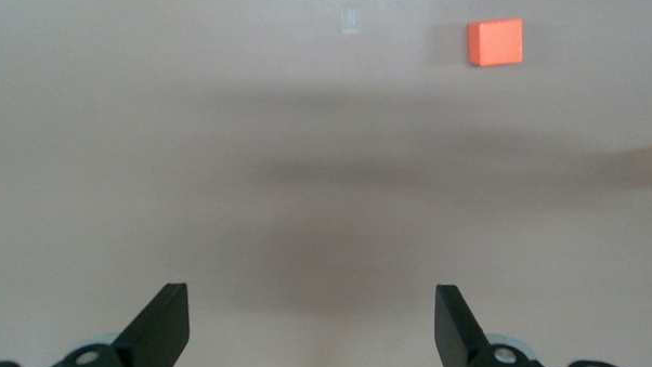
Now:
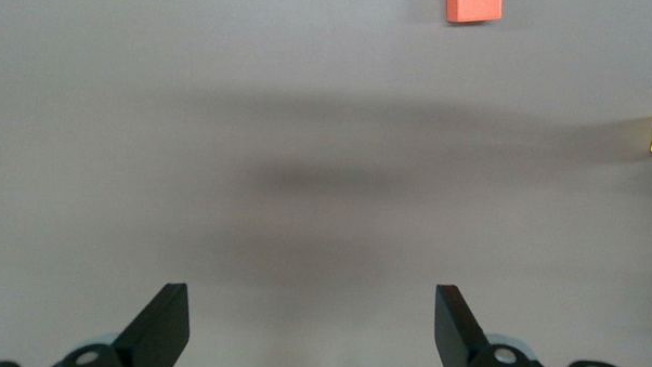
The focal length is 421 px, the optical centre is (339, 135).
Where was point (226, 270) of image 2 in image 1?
[266, 298]
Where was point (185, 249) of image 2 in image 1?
[227, 280]
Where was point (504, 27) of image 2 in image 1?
[525, 67]
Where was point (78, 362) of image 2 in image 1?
on the gripper
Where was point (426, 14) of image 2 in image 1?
[449, 56]
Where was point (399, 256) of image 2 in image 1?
[429, 282]
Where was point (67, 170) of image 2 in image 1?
[118, 210]
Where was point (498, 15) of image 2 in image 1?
[519, 59]
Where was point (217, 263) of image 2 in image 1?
[257, 292]
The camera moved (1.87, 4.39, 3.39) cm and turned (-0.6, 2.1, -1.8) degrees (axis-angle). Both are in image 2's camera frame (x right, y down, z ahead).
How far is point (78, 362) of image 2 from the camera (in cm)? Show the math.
In image 1: it moves with the camera, so can't triangulate
Estimated depth ~ 10.2 cm
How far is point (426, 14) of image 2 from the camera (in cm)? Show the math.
In image 1: (449, 56)
Lens distortion: small
Corrected for the turn = (449, 56) rotated by (0.6, -2.1, 1.8) degrees = (435, 55)
Disparity in y = 55 - 14 = 41 px
Pixels from centre = 55 - 135 = -80 px
Depth = (focal length * move down - pixels from centre * move ahead) / disparity = (421 * 4.39 - (-80) * 3.39) / 41 = (1848.19 - (-271.2)) / 41 = 2119.39 / 41 = 51.7 cm
